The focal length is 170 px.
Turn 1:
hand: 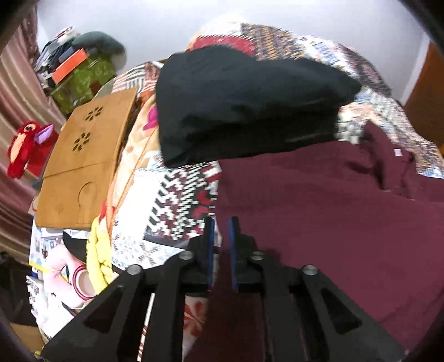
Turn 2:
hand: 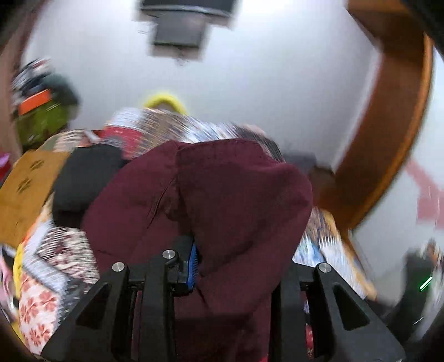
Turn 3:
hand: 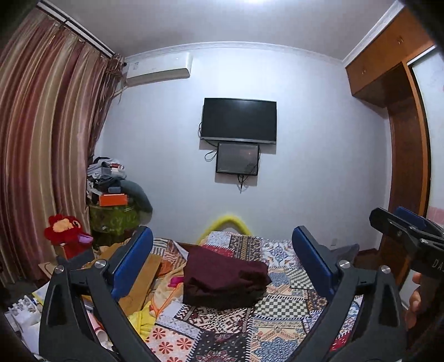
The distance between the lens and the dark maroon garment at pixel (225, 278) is 0.446 m.
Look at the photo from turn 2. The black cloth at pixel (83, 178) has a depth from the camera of 0.225 m.
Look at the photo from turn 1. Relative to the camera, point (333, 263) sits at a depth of 0.114 m.
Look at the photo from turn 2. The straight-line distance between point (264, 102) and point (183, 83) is 0.712 m.
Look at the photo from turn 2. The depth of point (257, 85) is 1.264 m.
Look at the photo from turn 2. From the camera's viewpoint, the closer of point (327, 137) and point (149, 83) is point (149, 83).
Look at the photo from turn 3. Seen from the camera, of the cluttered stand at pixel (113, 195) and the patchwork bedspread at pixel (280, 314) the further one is the cluttered stand.
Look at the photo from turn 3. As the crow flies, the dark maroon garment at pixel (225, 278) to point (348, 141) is 1.951 m.
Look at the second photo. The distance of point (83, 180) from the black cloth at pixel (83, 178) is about 0.004 m.
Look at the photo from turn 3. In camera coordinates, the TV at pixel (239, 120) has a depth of 1.577 m.
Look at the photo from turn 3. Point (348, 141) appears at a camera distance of 1.532 m.
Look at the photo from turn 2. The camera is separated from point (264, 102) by 1.373 m.
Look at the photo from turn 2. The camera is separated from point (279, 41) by 1.008 m.
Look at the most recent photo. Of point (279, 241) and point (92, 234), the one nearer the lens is point (279, 241).
